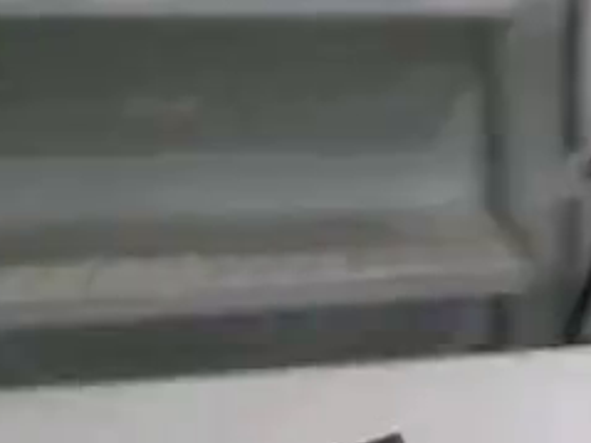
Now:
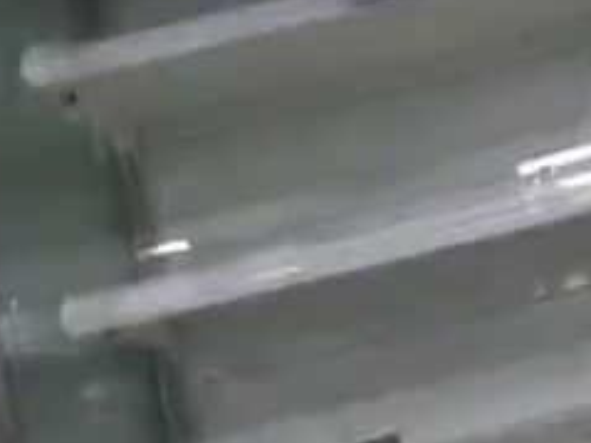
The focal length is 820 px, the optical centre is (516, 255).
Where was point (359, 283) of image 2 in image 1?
[133, 27]
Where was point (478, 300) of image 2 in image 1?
[265, 77]
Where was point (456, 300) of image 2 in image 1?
[240, 71]
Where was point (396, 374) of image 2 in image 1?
[162, 136]
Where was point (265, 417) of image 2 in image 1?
[4, 151]
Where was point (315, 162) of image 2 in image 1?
out of view
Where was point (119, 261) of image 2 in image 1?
out of view
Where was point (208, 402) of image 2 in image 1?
out of view
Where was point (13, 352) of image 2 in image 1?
out of view
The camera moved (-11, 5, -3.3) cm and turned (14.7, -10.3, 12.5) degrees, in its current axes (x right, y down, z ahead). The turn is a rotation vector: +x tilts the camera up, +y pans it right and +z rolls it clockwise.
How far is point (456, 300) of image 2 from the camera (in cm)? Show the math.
In image 1: (240, 71)
Lens distortion: small
Corrected for the turn = (240, 71) rotated by (-14.7, 10.3, -12.5) degrees = (390, 331)
Disparity in x = 390 - 456 = -66 px
Pixels from centre = 390 - 516 = -126 px
Depth = (focal length * move right - pixels from centre * move ahead) / disparity = (820 * (-11) - (-126) * (-3.3)) / (-66) = (-9020 - 415.8) / (-66) = -9435.8 / (-66) = 143.0 cm
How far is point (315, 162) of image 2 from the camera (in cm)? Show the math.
In image 1: out of view, so can't triangulate
Depth by eye ≈ 142.5 cm
